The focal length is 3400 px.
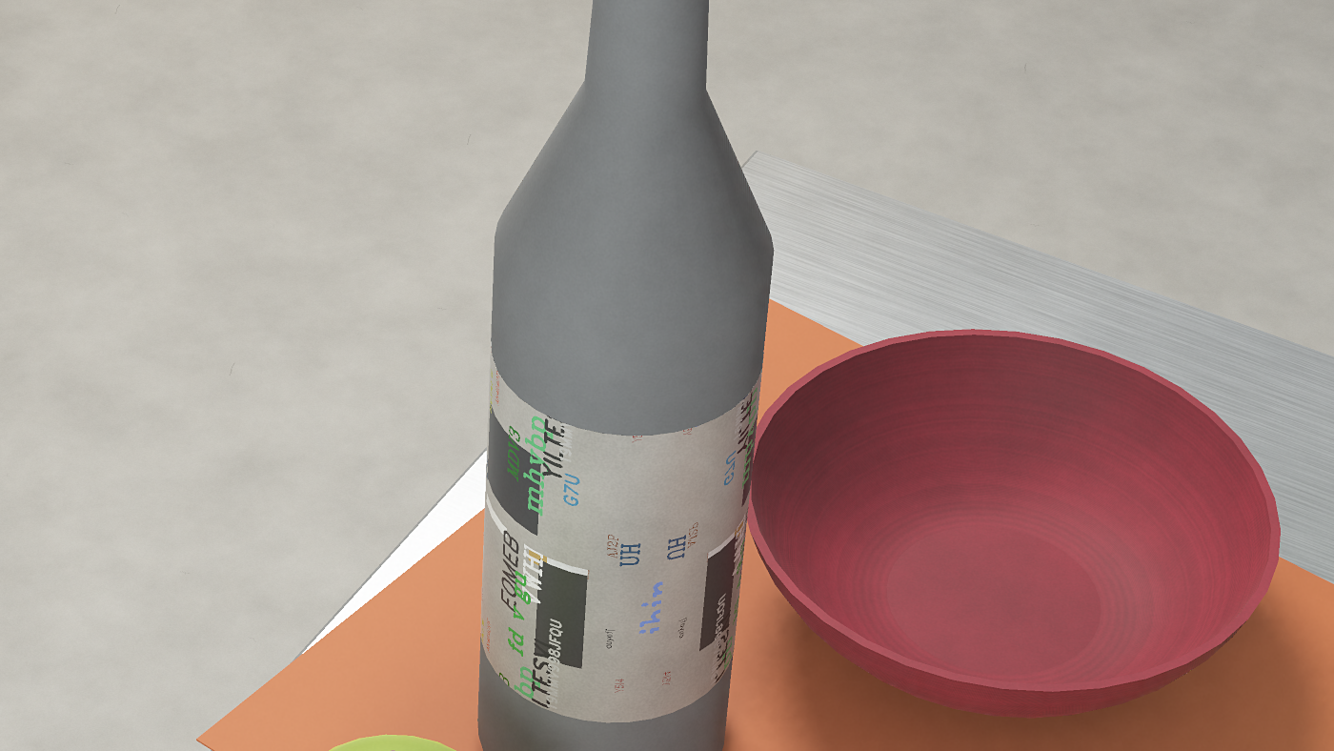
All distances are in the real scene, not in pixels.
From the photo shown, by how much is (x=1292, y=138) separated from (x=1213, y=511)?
1.332 metres

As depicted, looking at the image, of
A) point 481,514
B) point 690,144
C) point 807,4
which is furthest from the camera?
point 807,4

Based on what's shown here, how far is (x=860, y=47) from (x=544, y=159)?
1.555 m

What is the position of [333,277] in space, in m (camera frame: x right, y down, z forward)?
(-0.216, -0.063, 2.196)

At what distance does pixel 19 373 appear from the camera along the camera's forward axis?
2104mm

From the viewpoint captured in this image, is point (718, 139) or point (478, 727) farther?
point (478, 727)

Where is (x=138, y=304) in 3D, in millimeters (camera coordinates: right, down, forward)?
(-336, -45, 2163)

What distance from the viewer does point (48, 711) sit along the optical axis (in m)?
1.883

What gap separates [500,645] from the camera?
99.0cm

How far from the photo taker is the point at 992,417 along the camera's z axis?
1130 millimetres

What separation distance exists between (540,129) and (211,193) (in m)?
0.235

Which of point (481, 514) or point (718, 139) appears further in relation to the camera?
point (481, 514)

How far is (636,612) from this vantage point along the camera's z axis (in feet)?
3.145

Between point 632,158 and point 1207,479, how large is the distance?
0.299 m

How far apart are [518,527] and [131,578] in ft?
3.453

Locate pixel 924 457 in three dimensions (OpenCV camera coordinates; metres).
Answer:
(0.085, 0.027, 1.125)

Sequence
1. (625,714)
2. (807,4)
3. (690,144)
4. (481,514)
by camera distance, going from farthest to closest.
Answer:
(807,4) → (481,514) → (625,714) → (690,144)

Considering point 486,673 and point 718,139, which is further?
point 486,673

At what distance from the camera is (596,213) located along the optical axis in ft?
2.908

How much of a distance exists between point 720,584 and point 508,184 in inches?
52.42

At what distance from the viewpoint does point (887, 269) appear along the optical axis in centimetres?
122.7

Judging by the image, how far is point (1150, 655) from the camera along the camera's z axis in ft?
3.489

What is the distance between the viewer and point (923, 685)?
1009 mm
